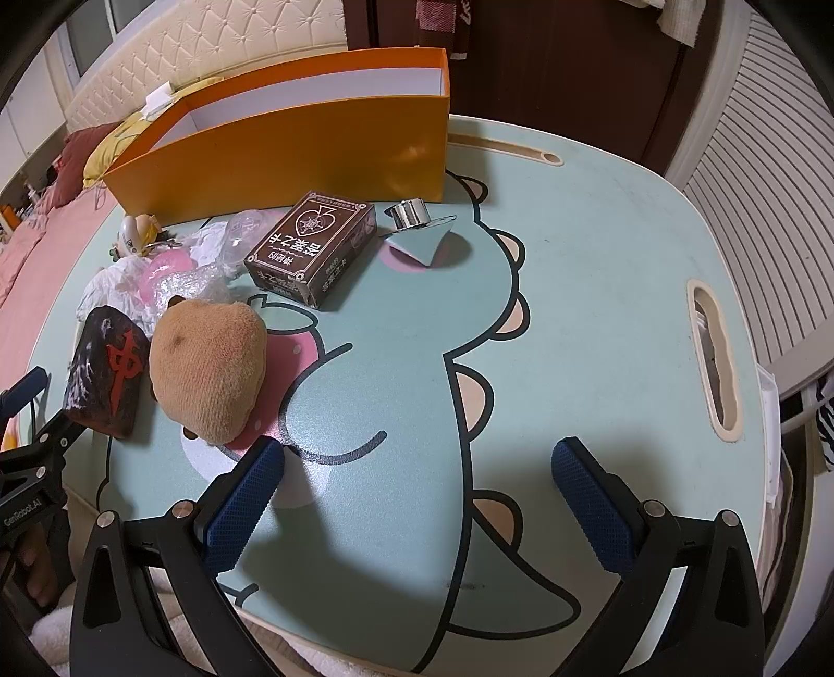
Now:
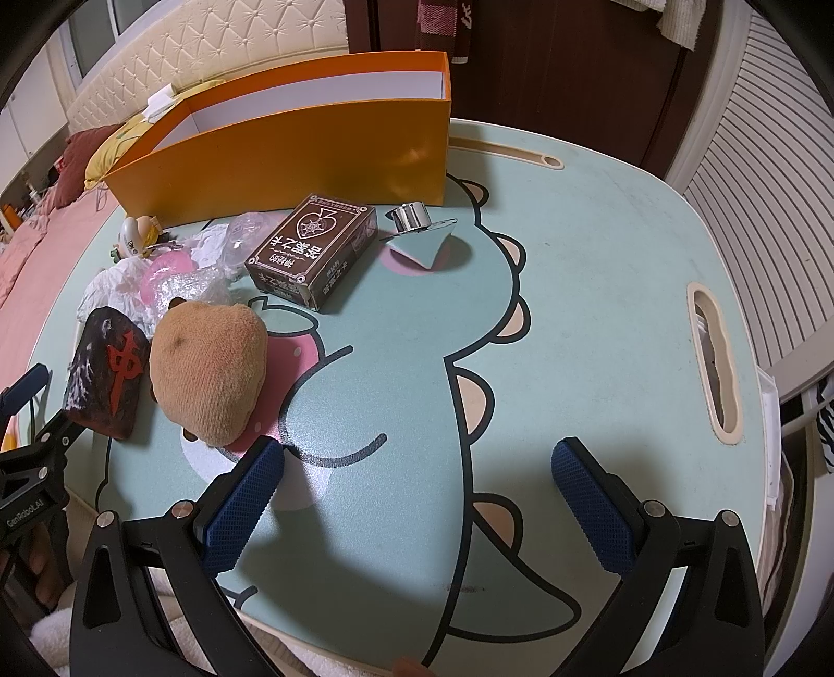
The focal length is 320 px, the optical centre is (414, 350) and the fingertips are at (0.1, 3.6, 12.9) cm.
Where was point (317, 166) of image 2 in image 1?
[316, 164]
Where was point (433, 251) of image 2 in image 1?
[433, 248]
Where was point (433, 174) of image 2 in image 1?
[433, 171]
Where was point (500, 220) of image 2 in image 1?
[499, 216]
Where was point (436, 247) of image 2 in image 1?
[435, 243]
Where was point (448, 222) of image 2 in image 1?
[447, 219]
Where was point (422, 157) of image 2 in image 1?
[421, 154]
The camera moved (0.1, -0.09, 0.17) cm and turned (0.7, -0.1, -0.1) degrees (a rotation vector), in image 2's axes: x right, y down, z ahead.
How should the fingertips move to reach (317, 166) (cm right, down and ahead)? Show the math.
In image 1: (316, 164)
Lens distortion: too large to triangulate
Depth by eye: about 14.3 cm
Right of the camera: about -5.1 cm
Down from the camera: about -9.7 cm
From the fingertips = (right, down, depth) - fingertips = (-5.1, -9.7, 14.3) - (0.1, 3.6, 12.9) = (-5.2, -13.3, 1.4) cm
Between the fingers? no
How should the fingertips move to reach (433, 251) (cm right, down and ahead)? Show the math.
In image 1: (433, 248)
Lens distortion: small
With the camera's turn undone = (433, 248) rotated by (-0.7, 0.1, 0.1) degrees = (434, 252)
Disparity in x = 434 - 433 = 1 px, too small to triangulate
Depth by eye: about 13.9 cm
Right of the camera: about 0.9 cm
Down from the camera: about -4.5 cm
From the fingertips = (right, down, depth) - fingertips = (0.9, -4.5, 13.9) - (0.1, 3.6, 12.9) = (0.8, -8.1, 1.0) cm
Between the fingers? no
